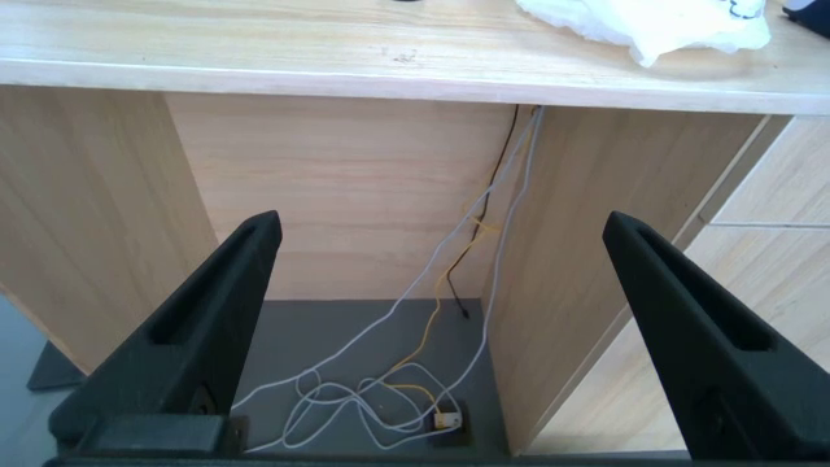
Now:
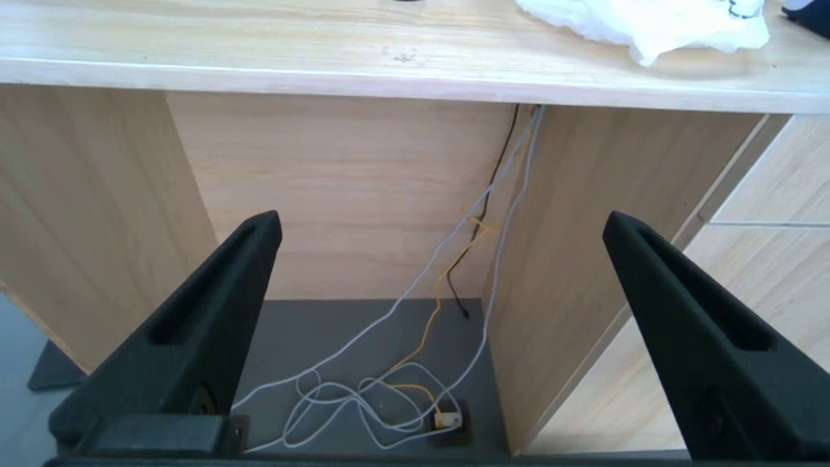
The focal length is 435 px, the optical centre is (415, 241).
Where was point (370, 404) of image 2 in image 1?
[369, 404]
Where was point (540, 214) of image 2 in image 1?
[540, 215]
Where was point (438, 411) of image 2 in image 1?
[438, 412]
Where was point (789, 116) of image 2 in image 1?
[790, 117]
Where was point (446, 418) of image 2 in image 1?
[446, 418]
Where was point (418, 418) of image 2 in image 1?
[418, 418]
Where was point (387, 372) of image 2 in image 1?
[386, 373]
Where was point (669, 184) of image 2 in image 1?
[670, 185]
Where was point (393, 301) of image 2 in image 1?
[393, 301]
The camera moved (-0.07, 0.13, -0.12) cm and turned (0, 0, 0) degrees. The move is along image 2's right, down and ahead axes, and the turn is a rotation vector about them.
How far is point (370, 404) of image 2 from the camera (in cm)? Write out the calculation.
Match in image 1: (369, 404)
Lens distortion: small
With the camera's turn undone = (369, 404) rotated by (0, 0, 0) degrees = (369, 404)
Parallax in x = 369 − 370 = -1 px, too small to triangulate
Depth by eye ≈ 111.9 cm
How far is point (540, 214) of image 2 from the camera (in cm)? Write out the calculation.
Match in image 1: (540, 215)
Lens distortion: small
With the camera's turn undone = (540, 215) rotated by (0, 0, 0) degrees = (540, 215)
Parallax in y = 215 − 214 = 1 px, too small to triangulate
Depth by eye ≈ 88.0 cm
